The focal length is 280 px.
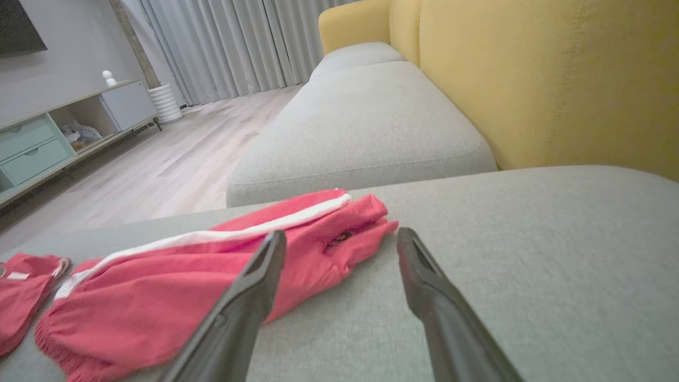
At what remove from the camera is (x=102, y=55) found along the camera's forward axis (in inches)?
100.43

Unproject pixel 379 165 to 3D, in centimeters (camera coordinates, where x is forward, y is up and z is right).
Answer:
(51.5, 4.6, 7.5)

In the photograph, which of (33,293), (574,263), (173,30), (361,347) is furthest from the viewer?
(173,30)

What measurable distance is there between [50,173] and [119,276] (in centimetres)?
222.7

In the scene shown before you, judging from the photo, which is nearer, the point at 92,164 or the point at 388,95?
the point at 388,95

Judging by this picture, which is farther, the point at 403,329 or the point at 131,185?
the point at 131,185

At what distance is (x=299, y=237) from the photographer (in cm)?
23.6

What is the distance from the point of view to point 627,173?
1.069ft

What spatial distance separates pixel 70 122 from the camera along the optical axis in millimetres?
2165

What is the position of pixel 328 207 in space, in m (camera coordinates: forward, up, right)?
(0.285, -0.018, -0.012)

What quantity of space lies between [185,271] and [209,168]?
1.53m

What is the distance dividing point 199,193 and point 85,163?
179.8cm

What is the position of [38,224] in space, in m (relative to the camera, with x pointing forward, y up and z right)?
(1.426, -0.178, -1.662)

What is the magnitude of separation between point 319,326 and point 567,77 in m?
0.48

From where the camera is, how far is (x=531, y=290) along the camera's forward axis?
197 millimetres

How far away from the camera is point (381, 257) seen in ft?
0.81

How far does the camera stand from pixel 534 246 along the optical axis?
231 mm

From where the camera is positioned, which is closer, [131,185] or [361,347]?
[361,347]

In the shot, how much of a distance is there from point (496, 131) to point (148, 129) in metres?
3.34

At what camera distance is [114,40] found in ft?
8.87

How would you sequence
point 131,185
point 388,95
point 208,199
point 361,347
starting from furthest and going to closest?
point 131,185
point 208,199
point 388,95
point 361,347

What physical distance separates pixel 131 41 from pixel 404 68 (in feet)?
9.32

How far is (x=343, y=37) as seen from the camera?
2463 millimetres
